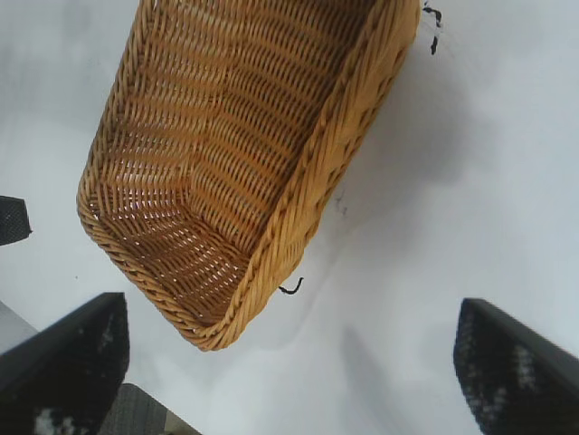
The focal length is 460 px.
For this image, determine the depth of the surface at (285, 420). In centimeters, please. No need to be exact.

37 centimeters, roughly.

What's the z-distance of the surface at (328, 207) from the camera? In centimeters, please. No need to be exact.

Looks like 34 centimeters.

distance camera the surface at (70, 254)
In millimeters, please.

It's about 521 millimeters away.

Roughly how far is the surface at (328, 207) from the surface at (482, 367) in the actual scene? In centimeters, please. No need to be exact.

The distance is about 23 centimeters.

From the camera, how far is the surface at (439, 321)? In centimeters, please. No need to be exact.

That's 29 centimeters.

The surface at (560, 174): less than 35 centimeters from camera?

yes

